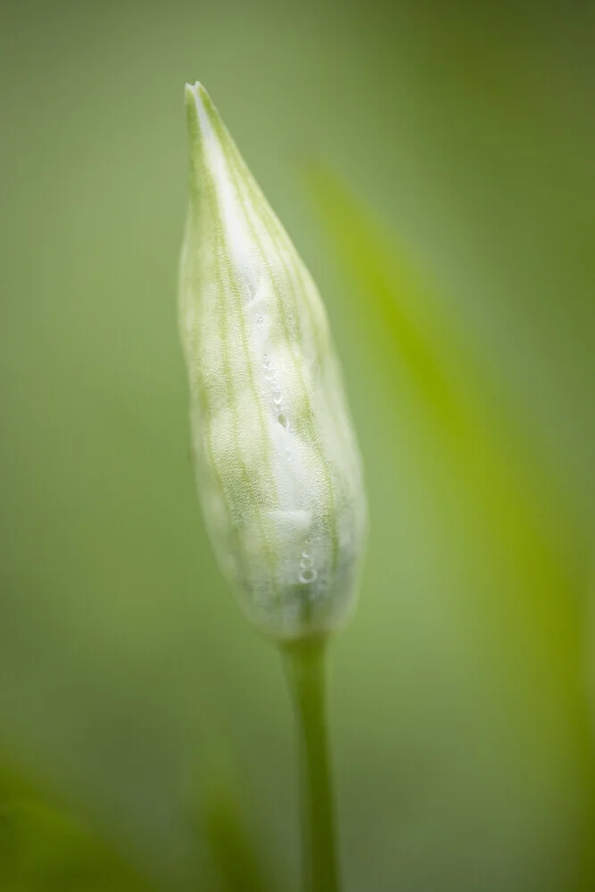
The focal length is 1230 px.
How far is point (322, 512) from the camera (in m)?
0.07
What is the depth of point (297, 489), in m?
0.07
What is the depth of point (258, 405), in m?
0.07
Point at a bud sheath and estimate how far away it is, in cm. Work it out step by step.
Position in the image: (264, 400)
Edges: (197, 84), (309, 632)
Span in pixels = sqrt((309 - 197)**2 + (632 - 84)**2) = 559 px
Physical span ~ 3.2 cm
Depth = focal length * physical span / span in pixels = 1230 * 3.2 / 559 = 7.0 cm
